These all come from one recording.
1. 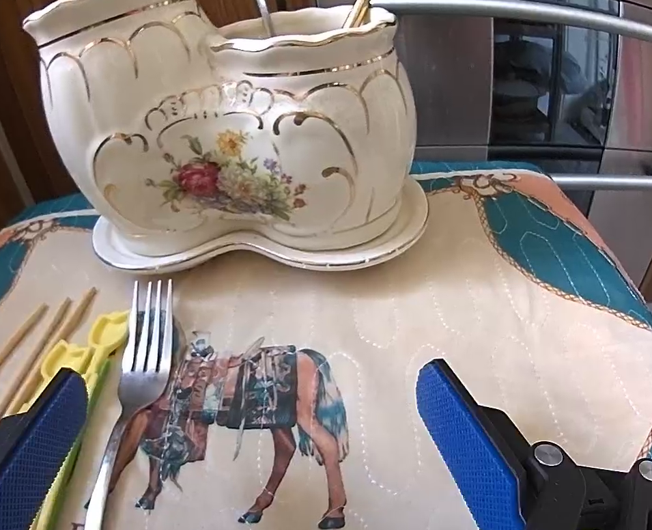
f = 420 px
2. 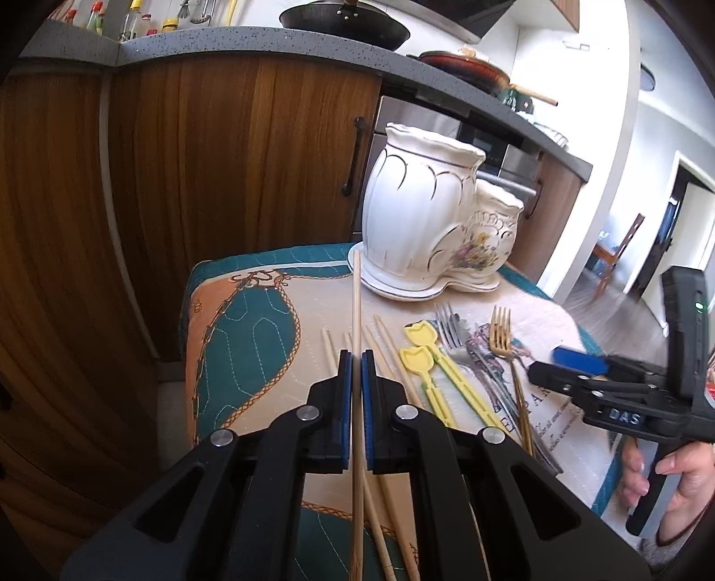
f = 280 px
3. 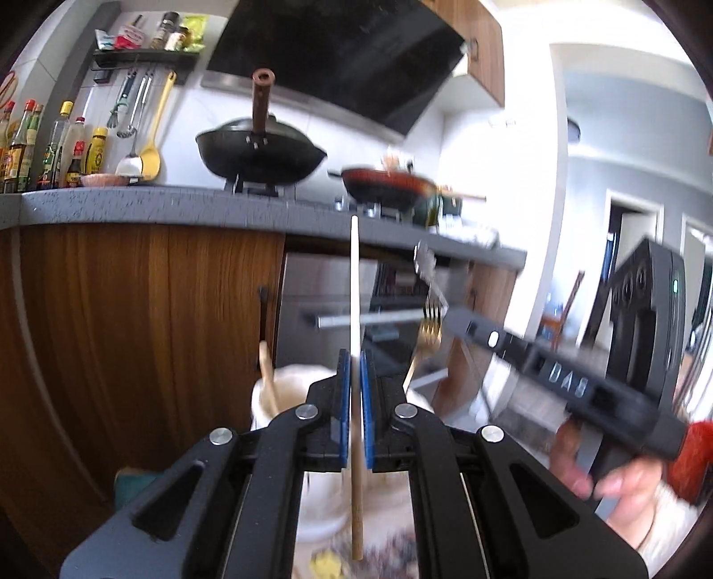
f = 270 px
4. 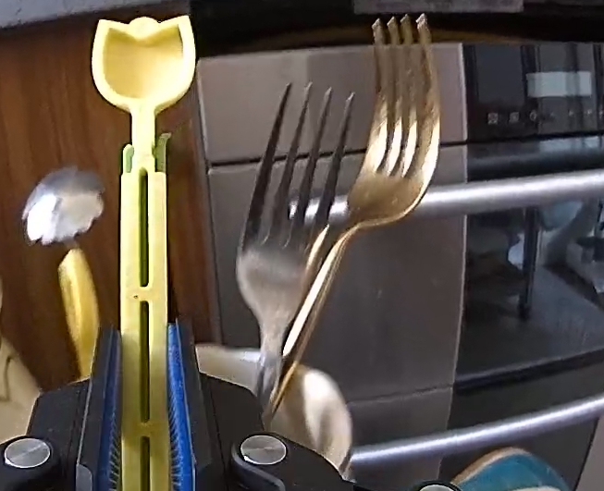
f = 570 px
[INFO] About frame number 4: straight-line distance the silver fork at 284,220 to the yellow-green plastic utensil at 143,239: 4.4 cm
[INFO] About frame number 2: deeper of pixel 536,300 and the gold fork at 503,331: Pixel 536,300
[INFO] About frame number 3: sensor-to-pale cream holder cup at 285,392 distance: 19.4 cm
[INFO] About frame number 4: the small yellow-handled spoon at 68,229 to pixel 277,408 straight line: 7.8 cm
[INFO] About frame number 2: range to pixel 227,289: 22.0 cm
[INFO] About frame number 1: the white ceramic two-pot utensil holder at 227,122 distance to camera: 15.4 cm
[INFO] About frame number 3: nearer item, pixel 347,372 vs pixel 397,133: Pixel 347,372
